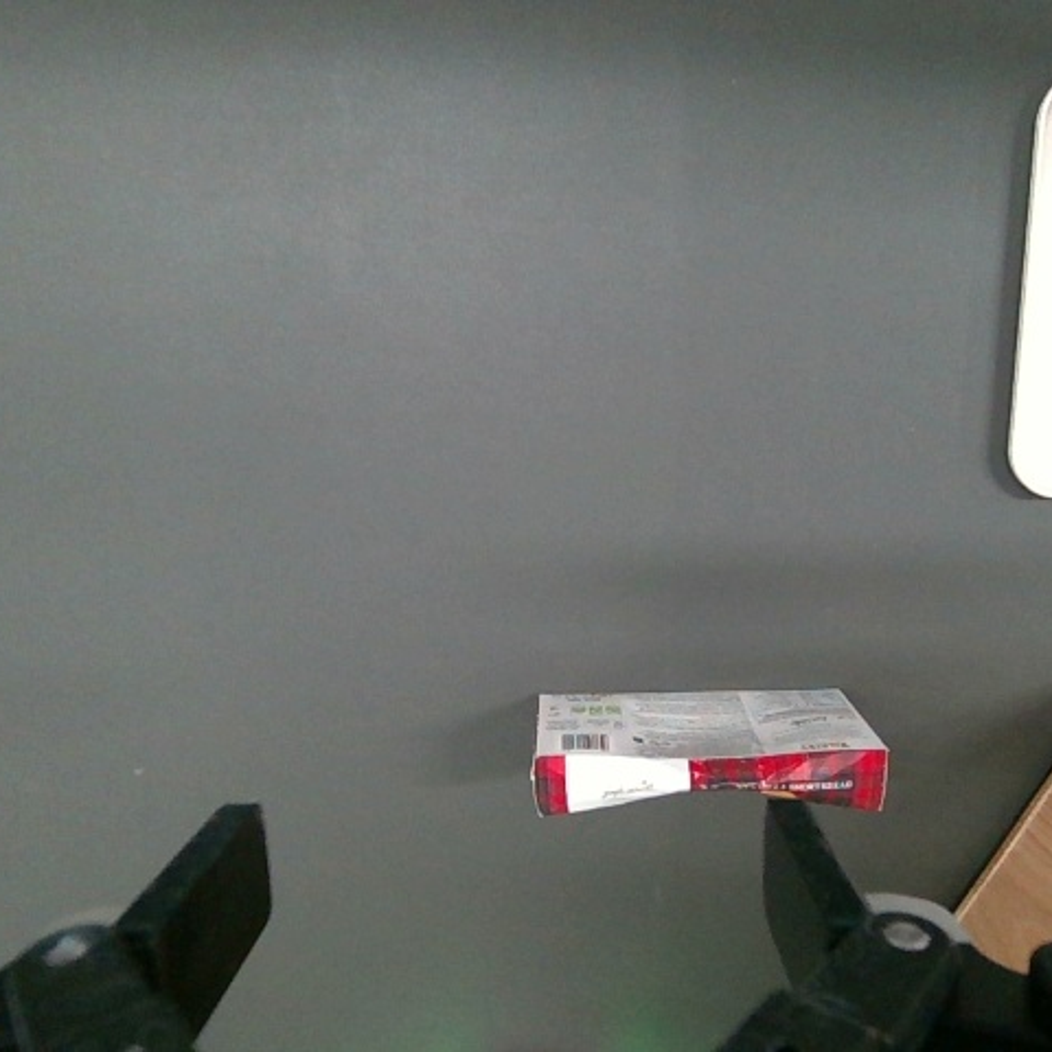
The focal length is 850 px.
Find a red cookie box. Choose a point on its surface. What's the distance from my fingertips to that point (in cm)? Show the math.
Where the fingertips would meet: at (508, 809), depth ≈ 16.3 cm
Red cookie box: at (711, 755), depth ≈ 51.3 cm
Forward = object depth - fingertip depth = 51.3 - 16.3 = 35.0 cm
Right of the fingertips ≈ 9.6 cm
Down from the fingertips ≈ 7.9 cm
Straight-line distance = √(forward² + right² + down²) = √(35.0² + 9.6² + 7.9²) = 37.1 cm
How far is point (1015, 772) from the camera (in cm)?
61.8
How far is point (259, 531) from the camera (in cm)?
57.4
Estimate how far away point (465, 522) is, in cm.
57.4
